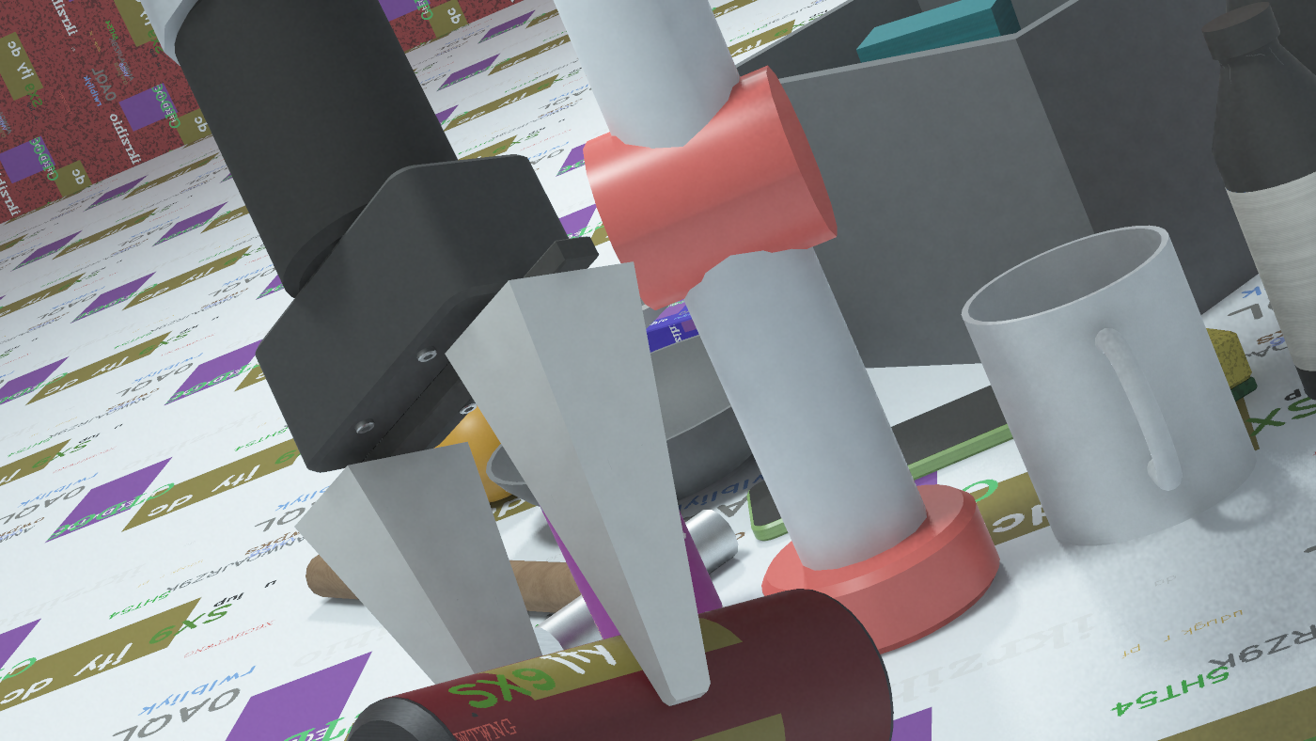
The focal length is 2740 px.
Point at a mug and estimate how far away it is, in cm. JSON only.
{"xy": [1110, 386], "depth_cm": 110.8}
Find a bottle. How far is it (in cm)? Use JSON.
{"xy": [1270, 165], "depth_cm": 114.3}
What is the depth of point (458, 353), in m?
0.640
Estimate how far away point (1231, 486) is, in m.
1.130
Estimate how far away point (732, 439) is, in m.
1.403
